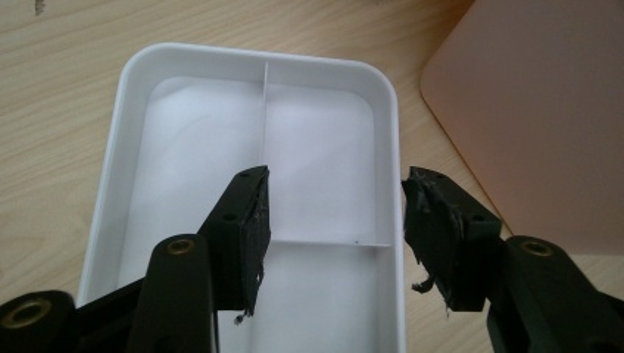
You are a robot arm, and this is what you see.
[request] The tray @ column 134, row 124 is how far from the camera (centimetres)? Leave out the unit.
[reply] 18.7
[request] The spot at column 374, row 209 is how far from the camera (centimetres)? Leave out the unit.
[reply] 20.3
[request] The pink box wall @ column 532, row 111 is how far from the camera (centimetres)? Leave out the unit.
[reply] 15.0
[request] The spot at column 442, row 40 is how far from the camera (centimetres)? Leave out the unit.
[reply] 24.1
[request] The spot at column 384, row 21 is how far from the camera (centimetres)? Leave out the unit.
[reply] 23.8
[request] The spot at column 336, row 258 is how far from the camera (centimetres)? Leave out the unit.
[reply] 19.2
